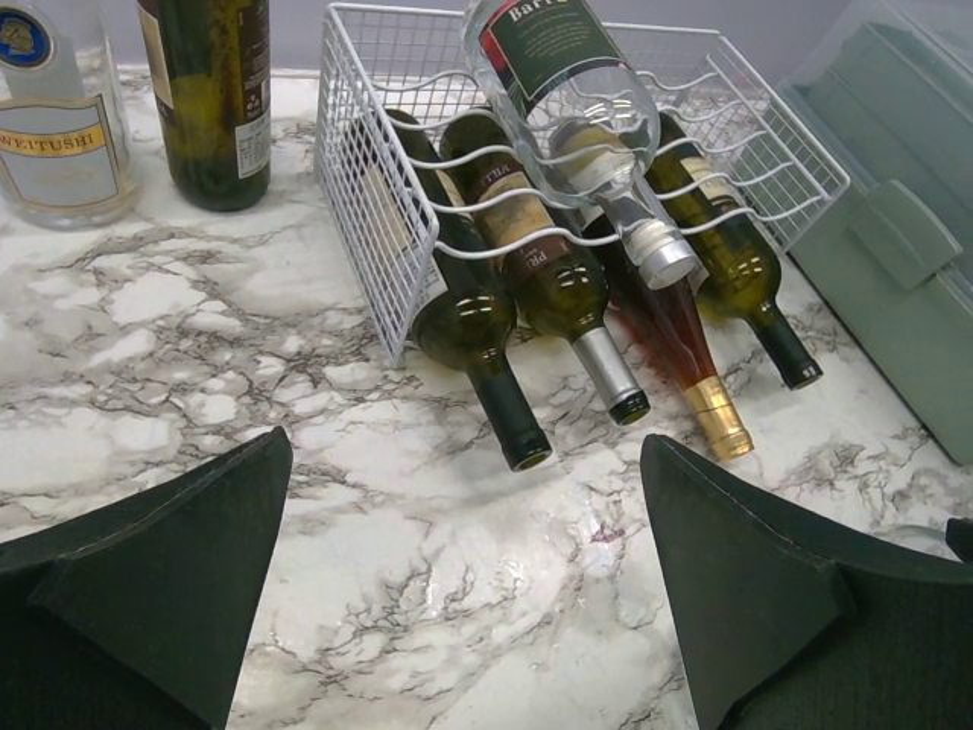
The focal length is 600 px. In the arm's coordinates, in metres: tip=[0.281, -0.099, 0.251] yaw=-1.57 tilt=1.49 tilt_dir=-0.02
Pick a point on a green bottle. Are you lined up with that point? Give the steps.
Green bottle: at (207, 46)
Going straight down, the gripper lands at: (361, 638)
Gap right in the image ≈ -0.145 m
Gap up in the image ≈ 0.293 m
Image right, in the arm's axes = (cos(yaw), sin(yaw)) = (cos(-1.57), sin(-1.57)) = (0.001, -1.000)
Image up, in the arm's axes = (-sin(yaw), cos(yaw)) = (1.000, 0.001)
Move = gap right × image right + gap up × image up = -0.145 × (0.001, -1.000) + 0.293 × (1.000, 0.001) = (0.293, 0.145) m
Goal = tip + move = (0.281, -0.099) + (0.293, 0.145) = (0.574, 0.046) m
Length of the move = √(0.293² + 0.145²) = 0.327 m
Lined up (within 0.02 m)? 0.327 ≥ 0.02, so no
